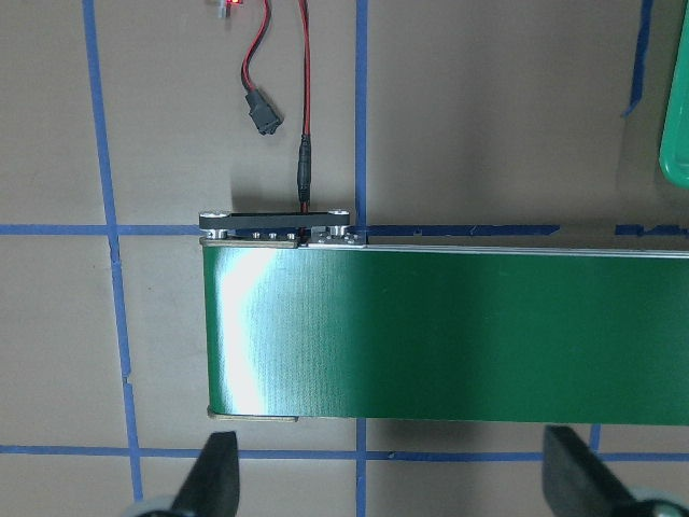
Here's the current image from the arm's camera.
Is the surface at (328,252) less than 20cm from the camera? Yes or no?
no
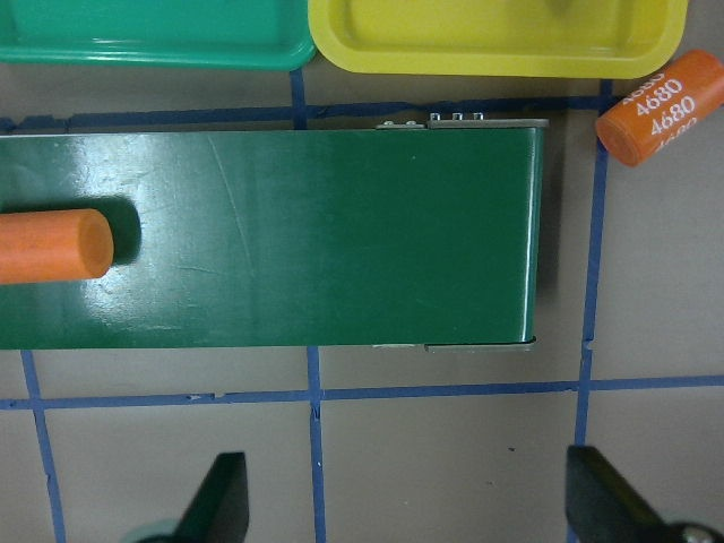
Is the surface at (380,213) less than 20cm from the camera? Yes or no?
no
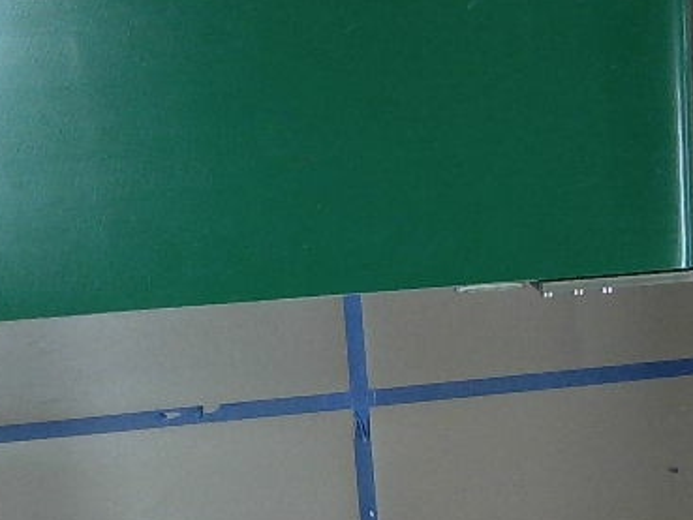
Is the surface at (656,397) less than 81cm from the camera? Yes or no?
yes
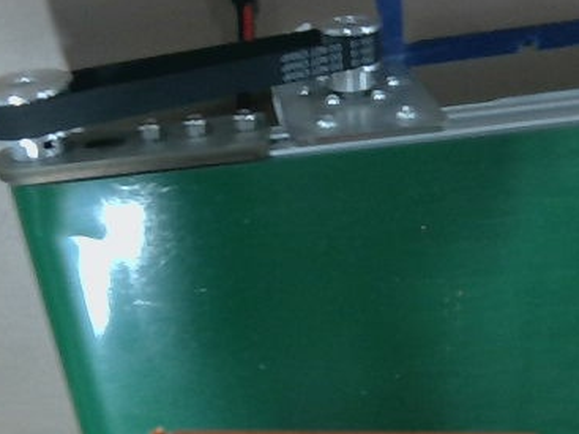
Is the surface at (90,109) less than 10cm from the camera? Yes or no?
no
